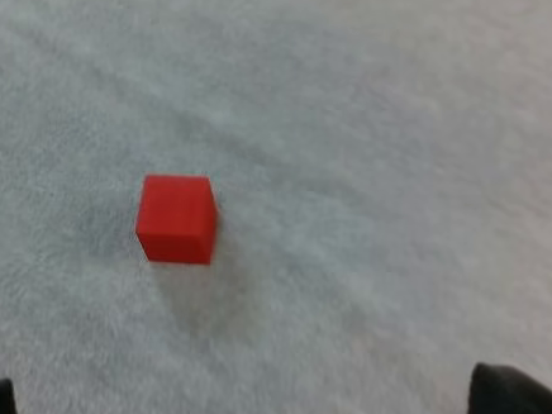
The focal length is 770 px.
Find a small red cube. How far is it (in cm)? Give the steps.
Location: (177, 219)
Edge pixels: (174, 261), (177, 177)
Apparent size = sqrt((177 - 174)**2 + (261 - 177)**2) = 84 px
Actual size ~ 5.2 cm
Depth = focal length * actual size / apparent size = 770 * 5.2 / 84 = 47.7 cm
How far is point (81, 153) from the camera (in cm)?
52.9
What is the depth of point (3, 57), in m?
0.584
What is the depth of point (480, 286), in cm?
44.3
